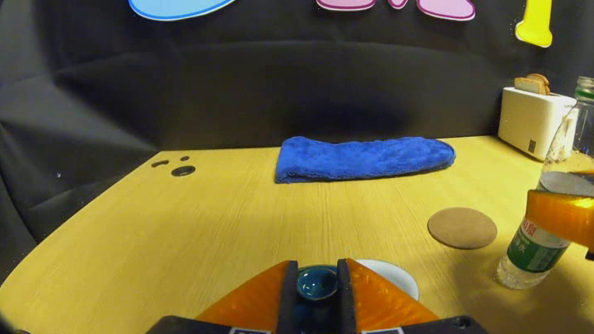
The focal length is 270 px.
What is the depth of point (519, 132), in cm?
53.5
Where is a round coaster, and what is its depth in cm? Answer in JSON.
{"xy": [463, 229], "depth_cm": 29.2}
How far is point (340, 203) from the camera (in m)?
0.41
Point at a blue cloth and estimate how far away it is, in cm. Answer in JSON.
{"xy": [313, 161], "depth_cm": 53.4}
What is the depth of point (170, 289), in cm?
21.3
